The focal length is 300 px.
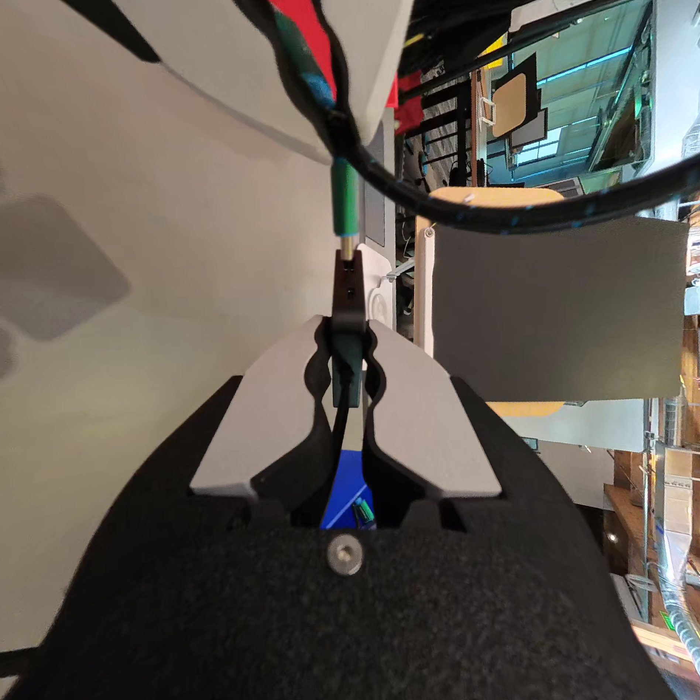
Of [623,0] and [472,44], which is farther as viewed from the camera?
[472,44]

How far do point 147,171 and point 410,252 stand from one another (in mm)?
2858

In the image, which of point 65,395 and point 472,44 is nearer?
point 65,395

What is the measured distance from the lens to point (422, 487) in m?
0.064

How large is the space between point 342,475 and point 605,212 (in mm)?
344

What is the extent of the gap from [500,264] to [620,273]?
0.198m

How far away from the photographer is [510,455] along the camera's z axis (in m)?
0.071

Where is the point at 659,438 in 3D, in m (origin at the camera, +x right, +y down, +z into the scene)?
(4.323, 1.223, 4.178)

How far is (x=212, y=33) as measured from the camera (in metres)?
0.064

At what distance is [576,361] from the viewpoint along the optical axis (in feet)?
1.492

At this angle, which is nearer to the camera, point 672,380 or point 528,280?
point 528,280

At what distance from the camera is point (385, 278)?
592 mm

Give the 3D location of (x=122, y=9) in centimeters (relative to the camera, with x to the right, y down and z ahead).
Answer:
(-4.6, -6.8, 5.9)

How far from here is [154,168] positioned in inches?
8.95

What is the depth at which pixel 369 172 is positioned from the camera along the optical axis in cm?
9.6

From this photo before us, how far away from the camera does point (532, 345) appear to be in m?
0.446

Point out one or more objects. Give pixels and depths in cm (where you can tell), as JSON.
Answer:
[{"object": "braided cable", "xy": [493, 216]}, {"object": "switch", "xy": [347, 297], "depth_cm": 12.1}, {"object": "green plug", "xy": [345, 201], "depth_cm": 11.2}]

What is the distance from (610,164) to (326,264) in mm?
7021
